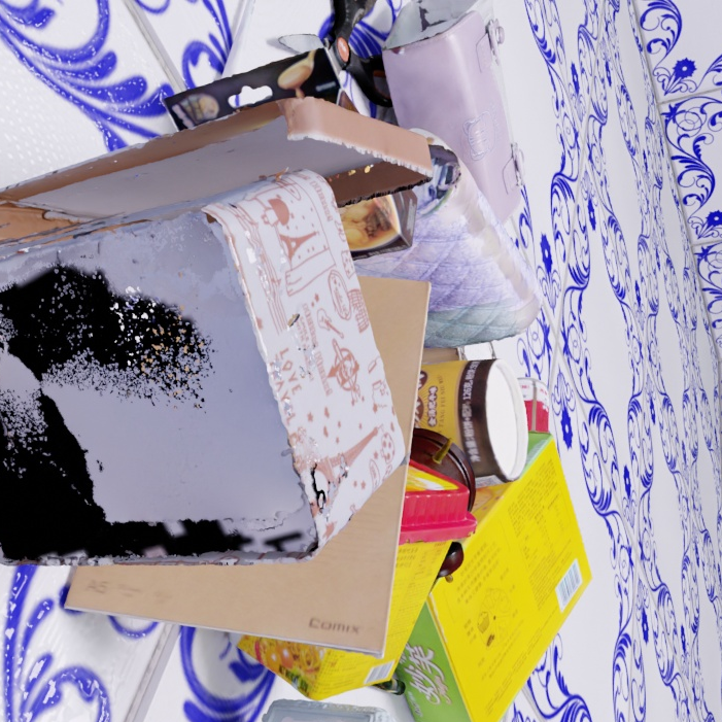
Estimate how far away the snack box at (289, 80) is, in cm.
56.5
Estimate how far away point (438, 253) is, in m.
0.68
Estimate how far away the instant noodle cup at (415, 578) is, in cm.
54.2
